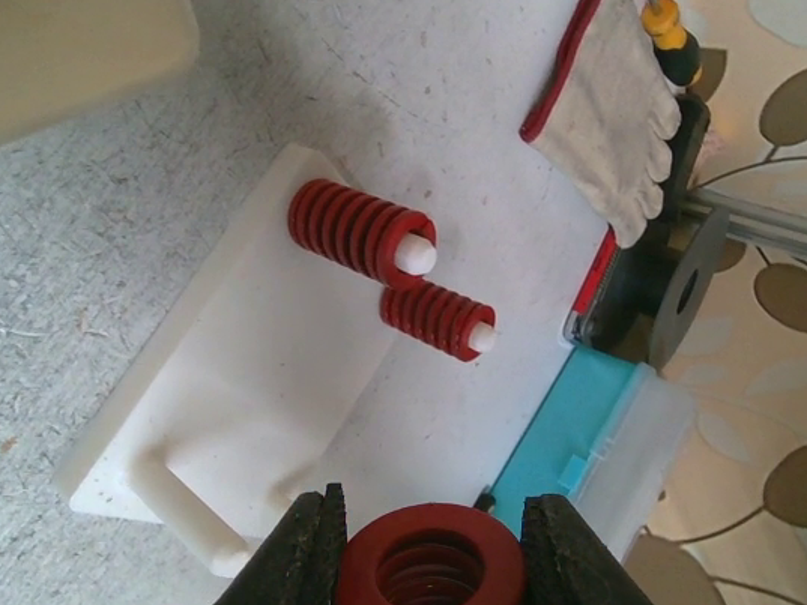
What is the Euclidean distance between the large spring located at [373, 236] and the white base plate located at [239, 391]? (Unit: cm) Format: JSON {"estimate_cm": 9.2}
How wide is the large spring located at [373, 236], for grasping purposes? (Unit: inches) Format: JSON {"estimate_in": 1.1}
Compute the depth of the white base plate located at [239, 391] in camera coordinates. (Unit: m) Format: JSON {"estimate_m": 0.244}
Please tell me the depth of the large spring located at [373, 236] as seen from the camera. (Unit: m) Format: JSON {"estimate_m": 0.206}
